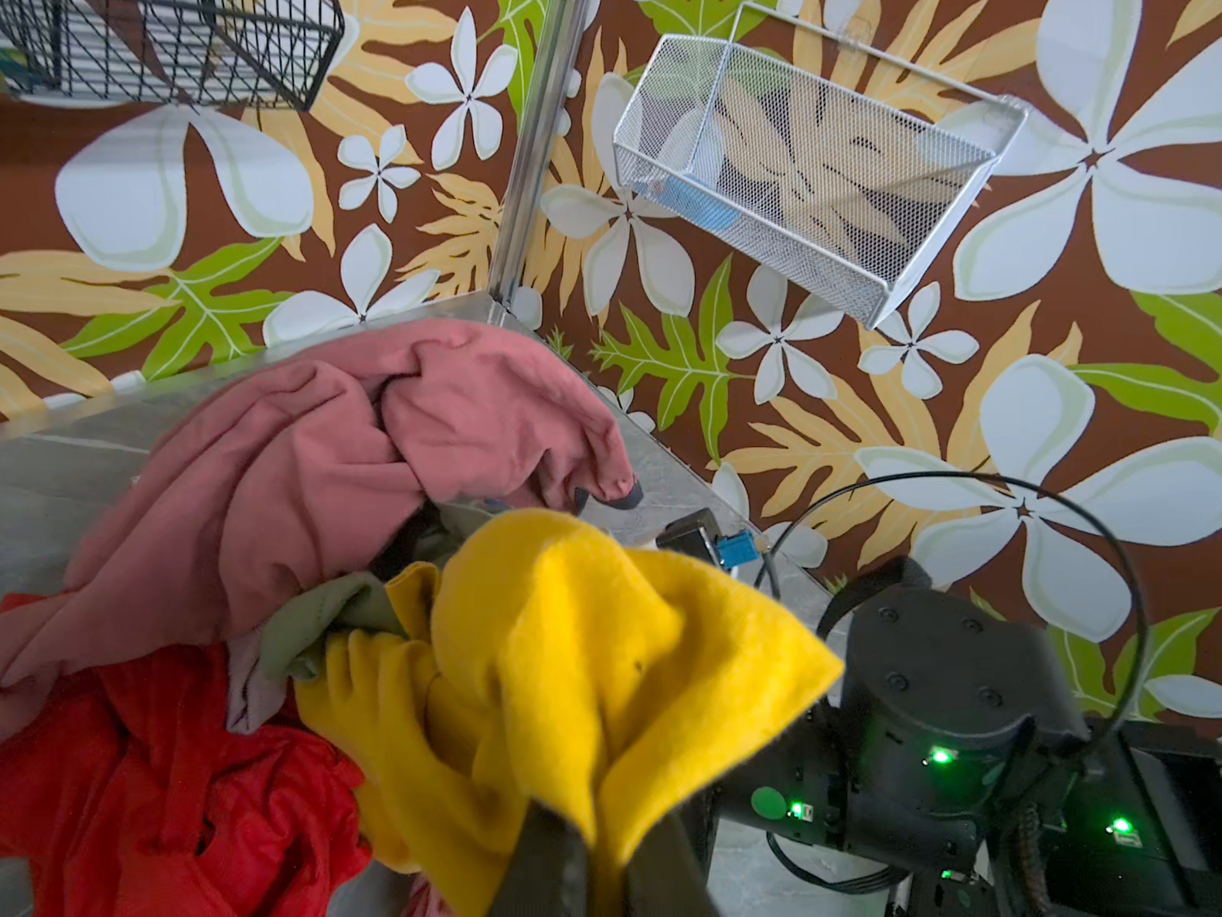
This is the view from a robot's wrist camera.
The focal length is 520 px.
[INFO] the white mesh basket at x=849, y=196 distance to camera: 48.4 cm
